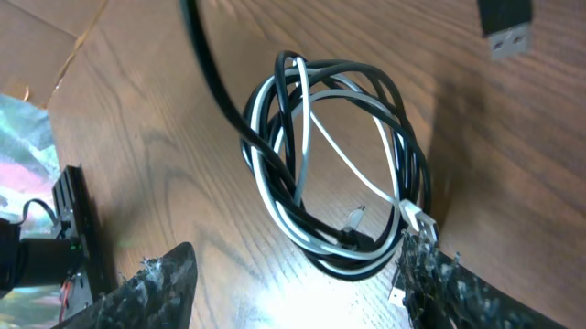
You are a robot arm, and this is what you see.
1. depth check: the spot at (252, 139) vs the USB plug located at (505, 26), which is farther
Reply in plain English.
The USB plug located at (505, 26) is more distant.
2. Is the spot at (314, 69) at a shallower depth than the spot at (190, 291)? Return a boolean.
False
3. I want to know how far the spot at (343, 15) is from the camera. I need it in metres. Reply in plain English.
0.299m from the camera.
